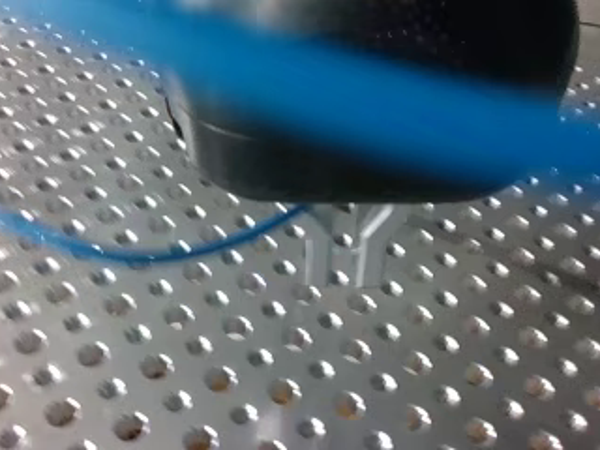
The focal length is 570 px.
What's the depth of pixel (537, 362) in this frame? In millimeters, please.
189 millimeters
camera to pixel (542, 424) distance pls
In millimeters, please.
173 millimeters
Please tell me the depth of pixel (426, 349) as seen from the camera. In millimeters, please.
188 millimeters
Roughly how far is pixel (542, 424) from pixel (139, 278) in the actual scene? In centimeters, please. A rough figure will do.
14 centimeters
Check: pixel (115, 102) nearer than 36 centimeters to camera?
yes
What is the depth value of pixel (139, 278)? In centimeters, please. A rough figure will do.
20 centimeters
